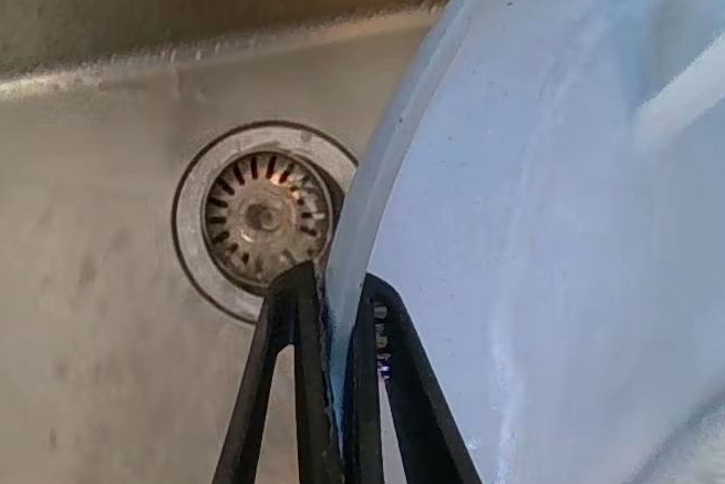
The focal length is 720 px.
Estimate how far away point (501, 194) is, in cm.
15.6
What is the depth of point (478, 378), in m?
0.168
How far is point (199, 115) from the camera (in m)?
0.416
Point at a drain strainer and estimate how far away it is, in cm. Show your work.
Location: (258, 192)
Edges: (225, 309), (283, 124)
Span in pixels = sqrt((283 - 225)**2 + (309 - 124)**2) = 194 px
Actual span ~ 11.5 cm
Distance from the camera = focal length * actual span / span in pixels = 720 * 11.5 / 194 = 42.7 cm
